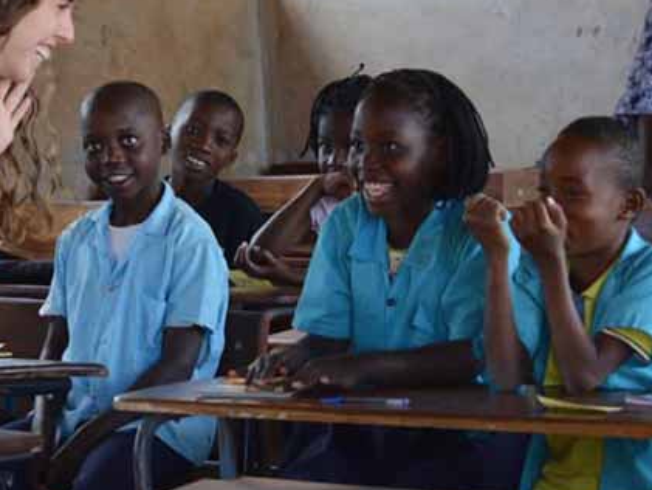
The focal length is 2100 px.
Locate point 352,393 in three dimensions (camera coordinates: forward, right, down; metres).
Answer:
(3.80, 0.05, 0.27)

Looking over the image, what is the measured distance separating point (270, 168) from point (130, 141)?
3700 millimetres

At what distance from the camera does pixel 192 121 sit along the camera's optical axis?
6226 millimetres

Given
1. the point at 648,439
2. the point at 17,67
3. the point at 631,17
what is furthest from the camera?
the point at 631,17

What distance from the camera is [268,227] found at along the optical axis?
227 inches

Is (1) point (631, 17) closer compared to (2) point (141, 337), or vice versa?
(2) point (141, 337)

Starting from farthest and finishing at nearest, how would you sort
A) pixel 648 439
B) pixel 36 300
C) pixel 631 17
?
pixel 631 17 > pixel 36 300 > pixel 648 439

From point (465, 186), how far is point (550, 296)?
0.66 m

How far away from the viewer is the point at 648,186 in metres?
2.41

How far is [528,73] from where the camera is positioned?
328 inches

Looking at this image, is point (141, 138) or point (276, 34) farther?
point (276, 34)

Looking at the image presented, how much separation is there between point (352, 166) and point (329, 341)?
0.36 m

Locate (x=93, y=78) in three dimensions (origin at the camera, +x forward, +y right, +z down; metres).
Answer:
(8.55, -0.95, -0.68)

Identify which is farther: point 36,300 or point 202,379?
point 36,300

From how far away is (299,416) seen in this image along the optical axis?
367 cm

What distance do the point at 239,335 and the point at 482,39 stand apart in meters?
3.79

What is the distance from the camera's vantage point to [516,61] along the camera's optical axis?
8.36m

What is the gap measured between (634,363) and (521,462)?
0.48 metres

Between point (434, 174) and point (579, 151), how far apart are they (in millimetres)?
366

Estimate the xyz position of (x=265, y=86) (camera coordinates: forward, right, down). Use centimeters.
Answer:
(882, -25, -67)

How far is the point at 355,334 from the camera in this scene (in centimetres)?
422

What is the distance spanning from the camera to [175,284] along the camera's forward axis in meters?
4.68

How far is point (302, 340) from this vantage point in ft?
13.7
